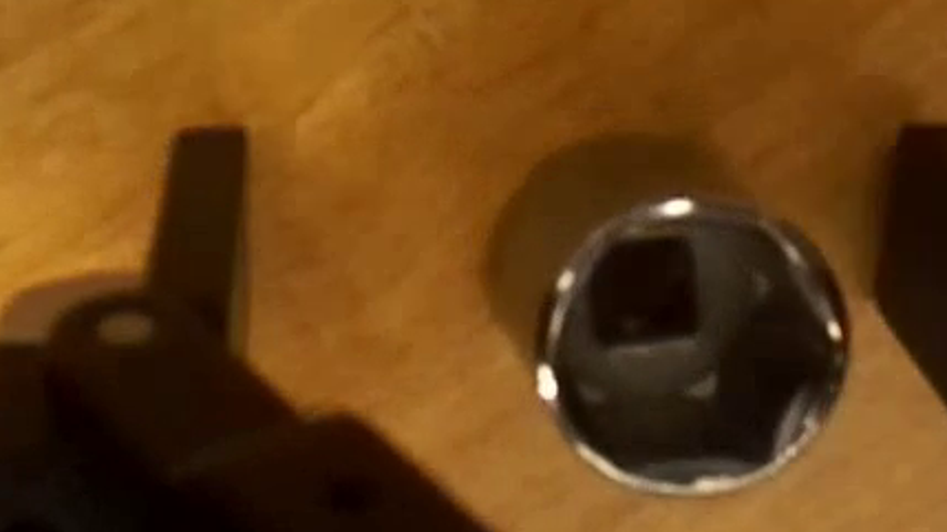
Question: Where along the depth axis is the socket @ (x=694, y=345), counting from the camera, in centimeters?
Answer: 14.6 centimeters.

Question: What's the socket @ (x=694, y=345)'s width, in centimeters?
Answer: 3.4 centimeters.

